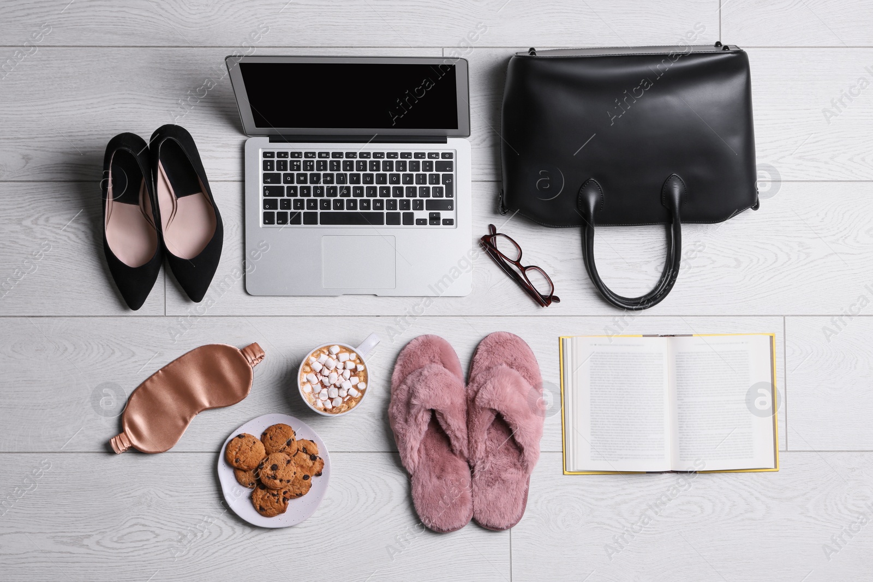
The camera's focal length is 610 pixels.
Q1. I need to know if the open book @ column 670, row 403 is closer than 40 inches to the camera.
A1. yes

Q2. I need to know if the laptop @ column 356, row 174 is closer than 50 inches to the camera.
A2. yes

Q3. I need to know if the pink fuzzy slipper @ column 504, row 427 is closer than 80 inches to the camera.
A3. yes

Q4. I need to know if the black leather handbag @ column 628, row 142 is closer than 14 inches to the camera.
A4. no

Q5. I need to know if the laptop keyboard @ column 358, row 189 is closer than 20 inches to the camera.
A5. no

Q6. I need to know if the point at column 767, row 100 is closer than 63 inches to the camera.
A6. yes

